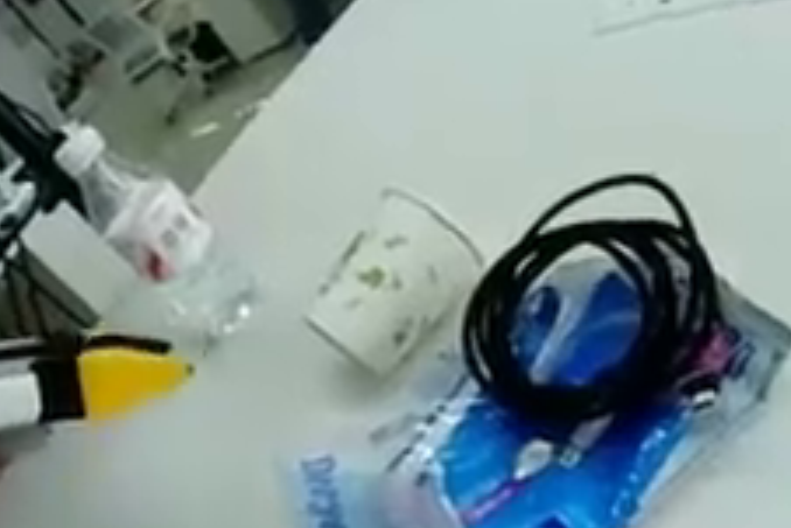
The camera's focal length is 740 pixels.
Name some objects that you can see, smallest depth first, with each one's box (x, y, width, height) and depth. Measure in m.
1. coiled black cable: [462, 175, 259, 259], 0.273 m
2. paper cup: [308, 189, 172, 185], 0.354 m
3. clear plastic bottle: [56, 126, 200, 227], 0.445 m
4. white office chair: [88, 10, 84, 70], 4.391 m

